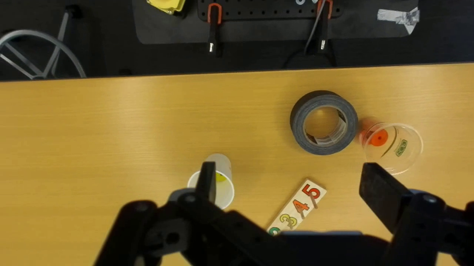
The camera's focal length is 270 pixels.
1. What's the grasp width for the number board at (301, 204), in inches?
2.1 in.
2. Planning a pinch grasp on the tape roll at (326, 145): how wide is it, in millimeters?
127 mm.
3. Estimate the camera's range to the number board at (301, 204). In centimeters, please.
61.6 cm.
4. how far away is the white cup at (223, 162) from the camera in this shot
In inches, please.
22.0 in.
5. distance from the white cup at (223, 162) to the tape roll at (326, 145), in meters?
0.208 m.
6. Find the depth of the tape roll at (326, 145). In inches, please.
20.7 in.
